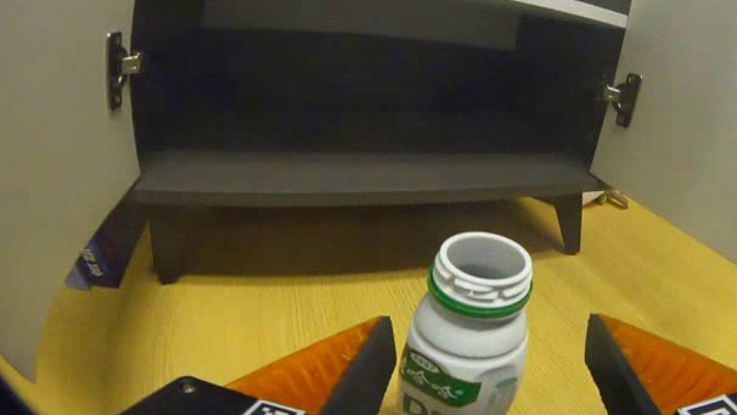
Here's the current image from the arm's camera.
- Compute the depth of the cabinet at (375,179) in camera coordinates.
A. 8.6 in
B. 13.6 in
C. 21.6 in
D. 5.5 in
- B. 13.6 in
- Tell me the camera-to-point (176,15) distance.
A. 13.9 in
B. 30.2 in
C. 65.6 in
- A. 13.9 in
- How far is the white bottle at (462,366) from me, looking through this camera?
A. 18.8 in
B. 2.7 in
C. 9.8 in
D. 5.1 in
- D. 5.1 in
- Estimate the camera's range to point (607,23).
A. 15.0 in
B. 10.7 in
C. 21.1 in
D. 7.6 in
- B. 10.7 in
